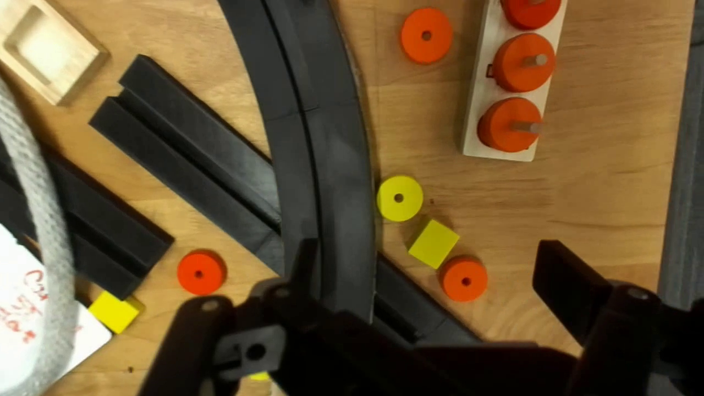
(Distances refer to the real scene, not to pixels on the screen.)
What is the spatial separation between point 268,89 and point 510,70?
16.1cm

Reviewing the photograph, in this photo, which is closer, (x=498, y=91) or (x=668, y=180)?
(x=498, y=91)

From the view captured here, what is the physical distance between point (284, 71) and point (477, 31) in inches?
5.75

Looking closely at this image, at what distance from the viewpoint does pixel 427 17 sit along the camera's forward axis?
28.4 cm

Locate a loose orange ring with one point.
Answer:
(425,36)

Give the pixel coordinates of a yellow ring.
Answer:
[400, 199]

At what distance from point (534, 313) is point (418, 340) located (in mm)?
104

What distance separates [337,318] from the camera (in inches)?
3.79

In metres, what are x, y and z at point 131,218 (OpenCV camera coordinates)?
(-0.176, 0.015, 0.319)

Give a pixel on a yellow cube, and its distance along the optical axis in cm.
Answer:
[434, 244], 31.7 cm

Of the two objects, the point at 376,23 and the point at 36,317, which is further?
the point at 36,317

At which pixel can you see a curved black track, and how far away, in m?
(324, 137), 0.268 m

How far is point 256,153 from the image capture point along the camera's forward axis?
0.309 m

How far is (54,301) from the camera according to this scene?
1.070ft

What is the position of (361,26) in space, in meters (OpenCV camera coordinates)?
(0.005, -0.127, 0.295)

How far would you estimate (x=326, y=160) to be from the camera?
0.889ft

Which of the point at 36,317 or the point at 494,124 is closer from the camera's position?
the point at 494,124

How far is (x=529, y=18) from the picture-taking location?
0.273 metres

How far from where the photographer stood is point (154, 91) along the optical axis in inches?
11.67

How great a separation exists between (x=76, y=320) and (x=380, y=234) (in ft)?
0.879

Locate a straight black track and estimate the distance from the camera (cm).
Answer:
(203, 159), 31.2 cm

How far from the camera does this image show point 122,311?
0.339 metres
